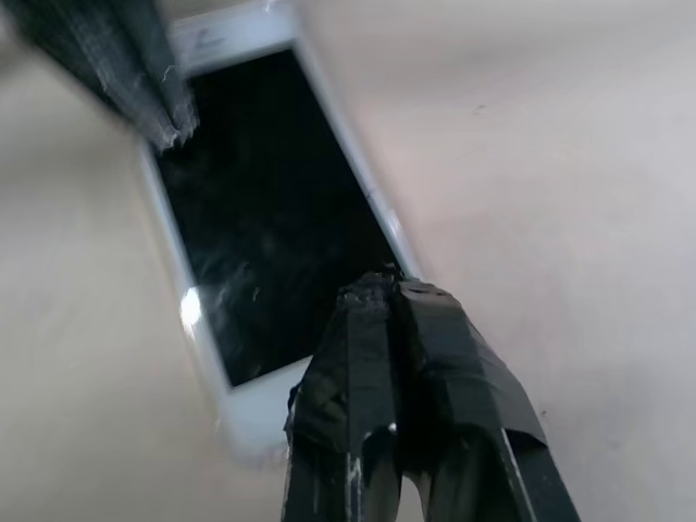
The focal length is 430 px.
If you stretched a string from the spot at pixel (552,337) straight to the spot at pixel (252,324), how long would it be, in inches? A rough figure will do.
roughly 3 inches
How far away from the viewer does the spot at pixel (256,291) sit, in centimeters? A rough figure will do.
roughly 11 centimeters
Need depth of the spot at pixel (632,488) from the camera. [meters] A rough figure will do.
roughly 0.10 meters
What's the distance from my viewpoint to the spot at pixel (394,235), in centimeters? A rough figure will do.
roughly 12 centimeters
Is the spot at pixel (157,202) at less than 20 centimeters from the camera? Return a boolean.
true
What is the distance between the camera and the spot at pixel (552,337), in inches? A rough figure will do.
roughly 5 inches
